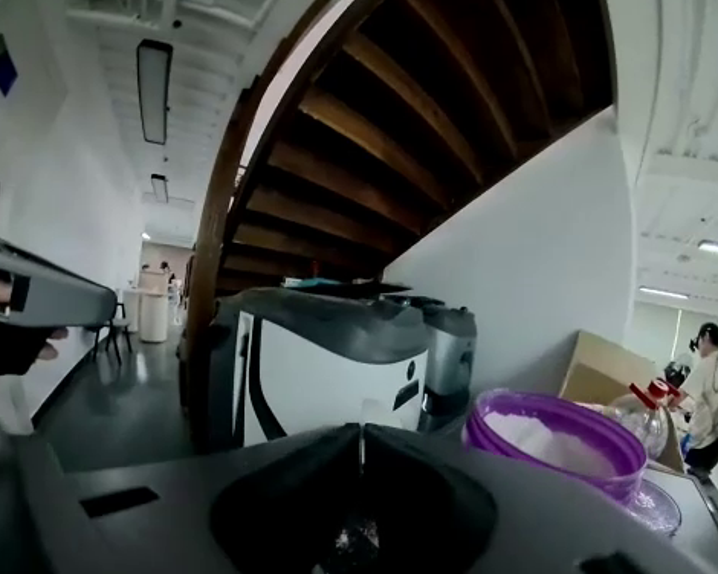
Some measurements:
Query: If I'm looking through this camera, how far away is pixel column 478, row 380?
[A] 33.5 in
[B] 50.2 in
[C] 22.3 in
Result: B
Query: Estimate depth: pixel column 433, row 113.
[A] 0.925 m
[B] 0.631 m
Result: A
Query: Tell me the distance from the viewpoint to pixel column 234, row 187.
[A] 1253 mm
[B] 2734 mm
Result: A
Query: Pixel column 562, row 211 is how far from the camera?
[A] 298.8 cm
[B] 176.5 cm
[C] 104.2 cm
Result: C
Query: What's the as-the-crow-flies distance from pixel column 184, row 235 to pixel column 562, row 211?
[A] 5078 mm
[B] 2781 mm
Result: A
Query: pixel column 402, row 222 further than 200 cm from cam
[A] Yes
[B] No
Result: B
